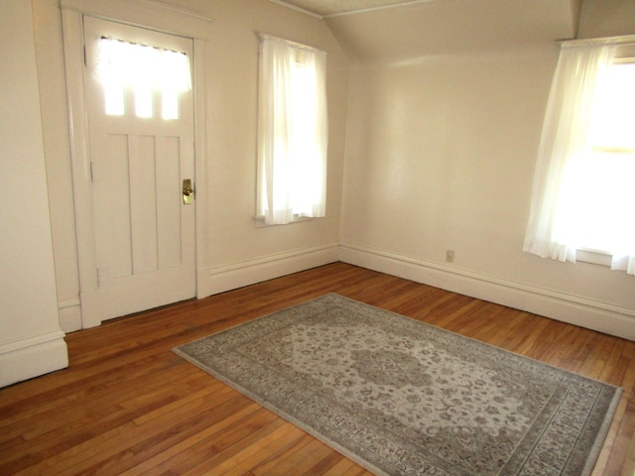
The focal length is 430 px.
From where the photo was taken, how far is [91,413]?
7.79 ft

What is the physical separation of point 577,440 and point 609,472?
9.2 inches

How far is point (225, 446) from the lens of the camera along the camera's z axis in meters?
2.18

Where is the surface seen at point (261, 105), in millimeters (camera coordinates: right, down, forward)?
(-545, -1288, 4223)

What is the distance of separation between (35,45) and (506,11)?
3561mm

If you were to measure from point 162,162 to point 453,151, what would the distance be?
2.89 m

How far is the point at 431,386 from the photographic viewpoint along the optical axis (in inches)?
111

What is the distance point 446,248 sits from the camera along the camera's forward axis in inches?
186

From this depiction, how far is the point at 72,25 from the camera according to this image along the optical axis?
294cm

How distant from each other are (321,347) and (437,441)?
1.16 m

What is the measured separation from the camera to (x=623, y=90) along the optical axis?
349cm

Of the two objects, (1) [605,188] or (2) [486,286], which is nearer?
(1) [605,188]

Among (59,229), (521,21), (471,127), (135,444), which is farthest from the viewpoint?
(471,127)

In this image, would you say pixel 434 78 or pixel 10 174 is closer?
pixel 10 174

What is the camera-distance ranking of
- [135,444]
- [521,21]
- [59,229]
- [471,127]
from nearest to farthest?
[135,444] → [59,229] → [521,21] → [471,127]

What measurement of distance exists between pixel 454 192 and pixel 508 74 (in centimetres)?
122

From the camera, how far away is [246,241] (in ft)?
14.6

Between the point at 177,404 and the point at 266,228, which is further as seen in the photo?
the point at 266,228

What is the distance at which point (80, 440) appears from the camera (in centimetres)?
216

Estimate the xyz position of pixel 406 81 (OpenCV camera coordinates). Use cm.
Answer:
(98, -173, 480)

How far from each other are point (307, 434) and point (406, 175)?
335cm

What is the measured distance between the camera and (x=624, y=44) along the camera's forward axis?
342cm

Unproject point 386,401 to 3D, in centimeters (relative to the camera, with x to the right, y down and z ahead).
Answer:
(42, 99, 263)
